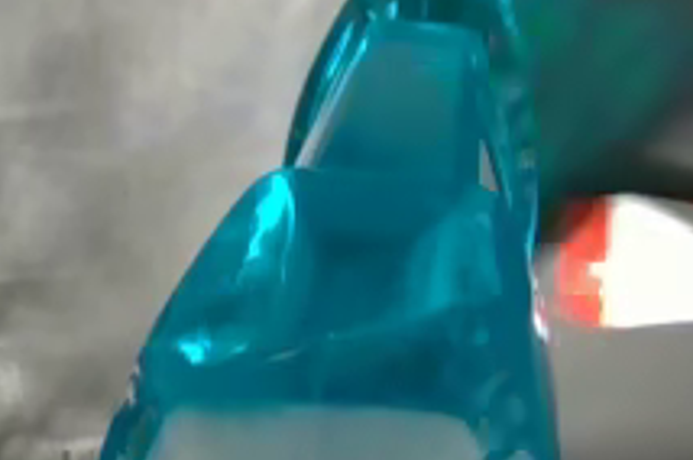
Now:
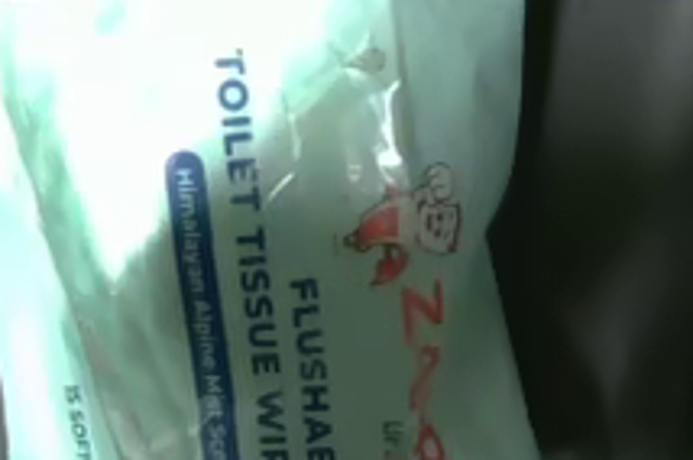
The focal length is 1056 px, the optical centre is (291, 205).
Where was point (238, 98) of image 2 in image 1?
out of view
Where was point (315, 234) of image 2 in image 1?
out of view
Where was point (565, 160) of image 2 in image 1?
out of view
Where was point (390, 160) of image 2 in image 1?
out of view
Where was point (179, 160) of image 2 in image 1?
out of view
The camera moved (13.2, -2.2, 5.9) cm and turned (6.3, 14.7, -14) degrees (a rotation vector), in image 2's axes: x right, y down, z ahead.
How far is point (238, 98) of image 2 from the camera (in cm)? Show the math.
In image 1: out of view, so can't triangulate
Depth ~ 12.6 cm
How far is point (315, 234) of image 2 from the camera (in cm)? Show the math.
In image 1: out of view, so can't triangulate
Depth ~ 13.0 cm
